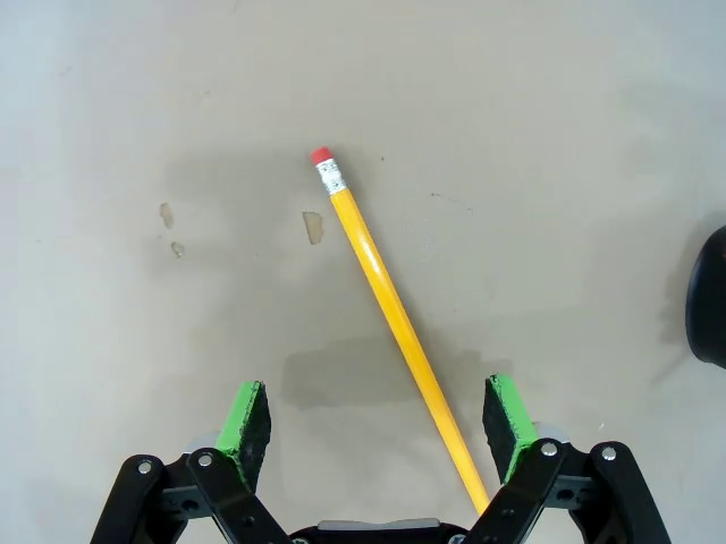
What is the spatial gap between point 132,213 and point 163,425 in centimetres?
9.4

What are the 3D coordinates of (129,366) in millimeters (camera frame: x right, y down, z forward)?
(-102, 39, 157)

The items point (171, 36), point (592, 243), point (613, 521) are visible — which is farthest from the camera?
point (592, 243)

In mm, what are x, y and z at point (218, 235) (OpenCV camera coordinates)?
(-55, -16, 151)

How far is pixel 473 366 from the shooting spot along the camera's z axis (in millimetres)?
164

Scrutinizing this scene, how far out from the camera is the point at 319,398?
6.41 inches

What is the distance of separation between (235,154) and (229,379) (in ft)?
0.295

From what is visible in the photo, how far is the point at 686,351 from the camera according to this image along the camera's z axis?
170mm

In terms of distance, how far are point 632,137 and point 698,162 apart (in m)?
0.050

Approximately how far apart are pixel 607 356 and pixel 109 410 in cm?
23.5

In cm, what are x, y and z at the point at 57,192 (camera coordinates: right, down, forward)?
(-13.5, -3.8, 14.4)

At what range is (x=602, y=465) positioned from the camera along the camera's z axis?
0.083 meters

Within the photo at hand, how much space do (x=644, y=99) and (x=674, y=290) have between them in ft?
0.313

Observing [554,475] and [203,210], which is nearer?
[554,475]

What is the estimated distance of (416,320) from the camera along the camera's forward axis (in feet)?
0.523

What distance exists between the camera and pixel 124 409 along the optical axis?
161 millimetres

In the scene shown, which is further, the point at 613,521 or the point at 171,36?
the point at 171,36

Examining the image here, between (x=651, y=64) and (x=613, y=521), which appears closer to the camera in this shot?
(x=613, y=521)

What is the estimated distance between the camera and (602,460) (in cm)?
8.4

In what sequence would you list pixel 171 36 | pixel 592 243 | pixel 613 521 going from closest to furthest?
1. pixel 613 521
2. pixel 171 36
3. pixel 592 243

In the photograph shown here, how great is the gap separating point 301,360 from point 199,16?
149 millimetres

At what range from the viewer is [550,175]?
0.502ft

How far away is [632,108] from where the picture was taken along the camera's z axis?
15.0 cm
